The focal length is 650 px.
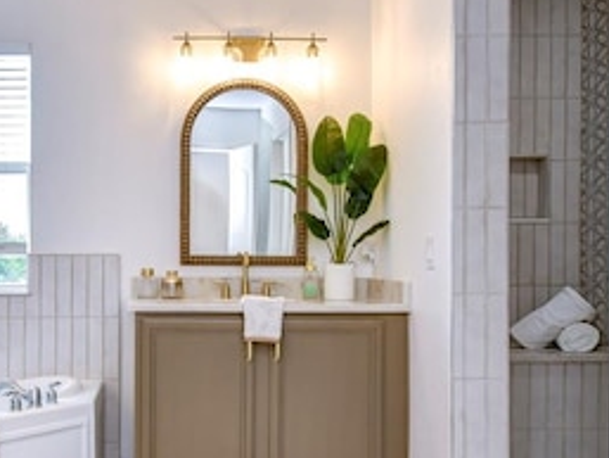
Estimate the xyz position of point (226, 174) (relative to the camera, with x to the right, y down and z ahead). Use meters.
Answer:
(-0.42, -0.27, 3.28)

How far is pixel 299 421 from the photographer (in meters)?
2.80

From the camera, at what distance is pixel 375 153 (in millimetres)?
3103

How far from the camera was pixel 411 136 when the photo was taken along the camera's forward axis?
295 cm

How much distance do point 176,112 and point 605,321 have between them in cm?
232

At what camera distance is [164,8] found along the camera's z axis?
3.23 metres

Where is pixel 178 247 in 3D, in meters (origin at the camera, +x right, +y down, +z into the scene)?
(-0.65, 0.10, 3.23)

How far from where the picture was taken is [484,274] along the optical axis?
8.47 feet

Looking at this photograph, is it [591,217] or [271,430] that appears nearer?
[271,430]

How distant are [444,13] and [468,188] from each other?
685 mm

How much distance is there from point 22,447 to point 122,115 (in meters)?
1.65

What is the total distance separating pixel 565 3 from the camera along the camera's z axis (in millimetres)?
3669

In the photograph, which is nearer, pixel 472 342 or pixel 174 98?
pixel 472 342

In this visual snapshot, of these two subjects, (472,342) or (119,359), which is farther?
(119,359)

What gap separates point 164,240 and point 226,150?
0.55m

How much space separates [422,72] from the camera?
2.85m

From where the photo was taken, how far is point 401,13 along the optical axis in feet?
10.2

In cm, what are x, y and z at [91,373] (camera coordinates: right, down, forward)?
(-108, 73, 312)

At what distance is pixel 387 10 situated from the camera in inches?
129

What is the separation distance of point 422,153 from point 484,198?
1.16 feet

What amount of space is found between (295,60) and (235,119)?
1.40ft
